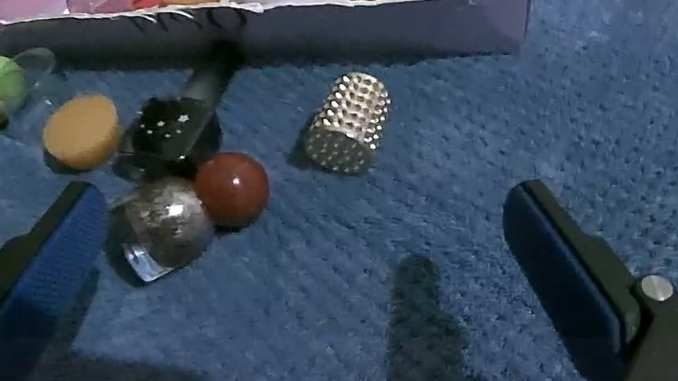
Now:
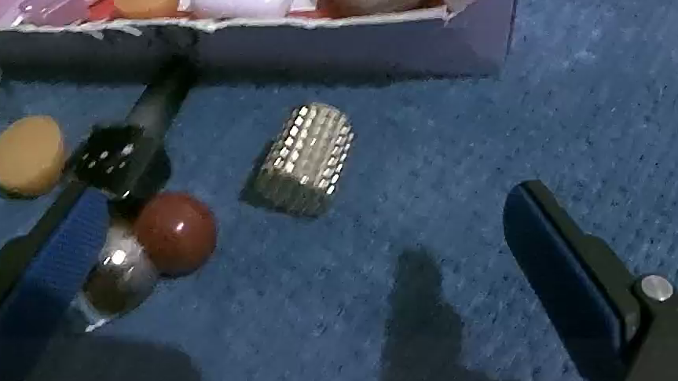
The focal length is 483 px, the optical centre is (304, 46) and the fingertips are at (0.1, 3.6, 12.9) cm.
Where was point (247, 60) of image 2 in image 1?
[290, 40]
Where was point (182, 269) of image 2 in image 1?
[237, 222]
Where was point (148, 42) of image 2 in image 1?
[198, 25]
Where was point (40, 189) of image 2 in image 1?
[95, 161]
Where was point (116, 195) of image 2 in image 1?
[172, 158]
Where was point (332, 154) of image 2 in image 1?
[373, 114]
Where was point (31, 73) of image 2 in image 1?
[79, 61]
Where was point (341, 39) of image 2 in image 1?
[377, 17]
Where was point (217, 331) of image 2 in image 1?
[269, 280]
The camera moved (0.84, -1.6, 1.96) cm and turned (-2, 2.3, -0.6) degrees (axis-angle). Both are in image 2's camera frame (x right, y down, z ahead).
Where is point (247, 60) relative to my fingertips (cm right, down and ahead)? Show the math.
Same point in image 1: (290, 40)
Lens distortion: small
With the camera's turn undone = (290, 40) rotated by (2, -2.3, 0.6) degrees = (271, 23)
Parallax in y = 23 - 60 = -37 px
Pixels from centre = 23 - 46 = -23 px
Depth = (focal length · move down - pixels from centre · move ahead) / parallax = (483 · (-1.6) - (-23) · 1.96) / (-37) = (-772.8 - (-45.08)) / (-37) = -727.72 / (-37) = 19.7 cm
Right of the camera = (x - centre x) · depth / focal length = (247 - 304) · 19.7 / 483 = -2.3 cm
Down from the camera = (y - centre y) · depth / focal length = (60 - 46) · 19.7 / 483 = 0.6 cm
Offset = (right, down, depth) - fingertips = (-2.3, 0.6, 19.7) - (0.1, 3.6, 12.9) = (-2.4, -3.0, 6.8) cm
Between the fingers? no
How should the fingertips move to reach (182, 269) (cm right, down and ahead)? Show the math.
Same point in image 1: (237, 222)
Lens distortion: too large to triangulate
Depth by eye ≈ 13.5 cm
Right of the camera ≈ -3.8 cm
Down from the camera ≈ 6.9 cm
Offset = (right, down, depth) - fingertips = (-3.8, 6.9, 13.5) - (0.1, 3.6, 12.9) = (-3.9, 3.3, 0.6) cm
Between the fingers? no
